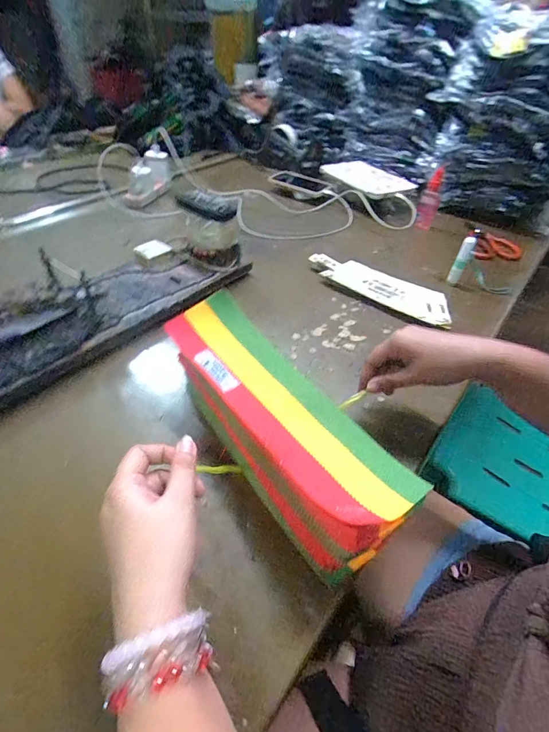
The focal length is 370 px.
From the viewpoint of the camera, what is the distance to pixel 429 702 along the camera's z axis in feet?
0.953

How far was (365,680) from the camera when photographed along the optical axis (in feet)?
1.101

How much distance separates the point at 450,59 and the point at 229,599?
3.291ft

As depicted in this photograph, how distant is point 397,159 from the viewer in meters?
0.936

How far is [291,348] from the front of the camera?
0.513 m

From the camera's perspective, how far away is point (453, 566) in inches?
16.25

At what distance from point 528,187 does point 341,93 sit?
19.73 inches

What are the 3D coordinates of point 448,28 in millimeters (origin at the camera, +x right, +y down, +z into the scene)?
(352, -683, 742)

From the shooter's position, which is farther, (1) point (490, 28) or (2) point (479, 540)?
(1) point (490, 28)

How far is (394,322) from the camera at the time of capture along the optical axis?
1.858ft

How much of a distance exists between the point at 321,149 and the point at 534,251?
0.620m

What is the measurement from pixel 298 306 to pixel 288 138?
0.673m

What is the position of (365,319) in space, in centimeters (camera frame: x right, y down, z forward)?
(14.2, -7.3, 57.3)

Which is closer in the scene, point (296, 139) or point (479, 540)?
point (479, 540)

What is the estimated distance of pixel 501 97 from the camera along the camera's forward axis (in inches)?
27.09

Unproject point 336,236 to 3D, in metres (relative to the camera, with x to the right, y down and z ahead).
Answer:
(0.132, -0.274, 0.776)

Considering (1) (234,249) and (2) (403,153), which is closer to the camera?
(1) (234,249)

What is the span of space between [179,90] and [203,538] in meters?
1.278

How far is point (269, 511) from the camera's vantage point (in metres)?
0.343

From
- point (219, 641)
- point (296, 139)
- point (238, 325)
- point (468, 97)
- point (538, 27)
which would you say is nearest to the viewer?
point (219, 641)

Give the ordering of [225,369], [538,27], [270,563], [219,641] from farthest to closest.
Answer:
[538,27], [225,369], [270,563], [219,641]

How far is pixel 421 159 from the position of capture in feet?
2.887

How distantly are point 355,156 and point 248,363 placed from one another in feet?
2.910
